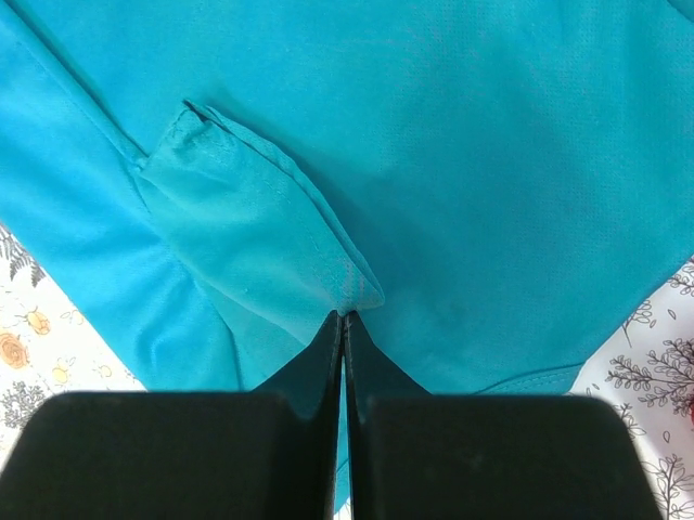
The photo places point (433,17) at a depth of 6.6 in.
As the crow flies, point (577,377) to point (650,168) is 3.7 in.
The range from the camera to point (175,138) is 8.1 in.
